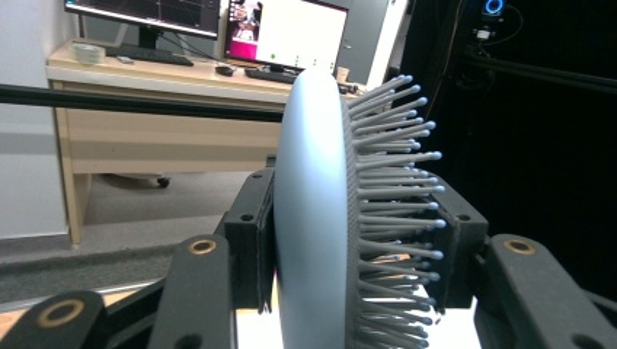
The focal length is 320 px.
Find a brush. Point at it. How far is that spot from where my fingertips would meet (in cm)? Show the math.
Where the fingertips would meet: at (336, 195), depth ≈ 11.4 cm
Brush: at (352, 287), depth ≈ 7.3 cm
Forward = object depth − fingertip depth = 7.3 − 11.4 = -4.1 cm
Right of the fingertips ≈ 0.1 cm
Down from the fingertips ≈ 1.9 cm
Total distance = √(forward² + right² + down²) = √((-4.1)² + 0.1² + 1.9²) = 4.5 cm
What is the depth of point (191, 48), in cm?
170.2
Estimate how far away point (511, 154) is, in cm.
123.1
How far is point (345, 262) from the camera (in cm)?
7.1
